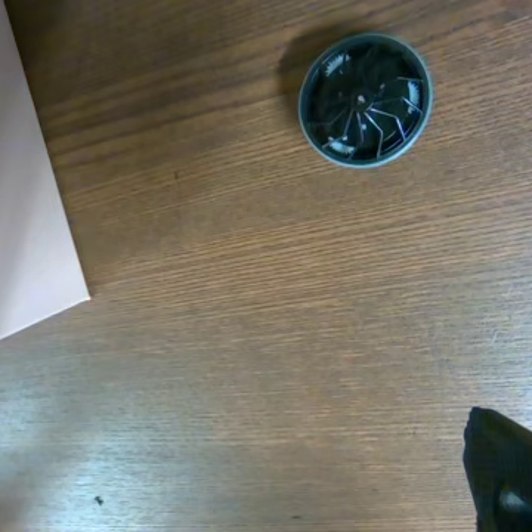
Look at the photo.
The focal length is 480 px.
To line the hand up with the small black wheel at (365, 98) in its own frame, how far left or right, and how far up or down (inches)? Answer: right: 2.4 inches, up: 2.1 inches
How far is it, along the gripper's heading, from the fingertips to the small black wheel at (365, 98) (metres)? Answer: 0.130 metres
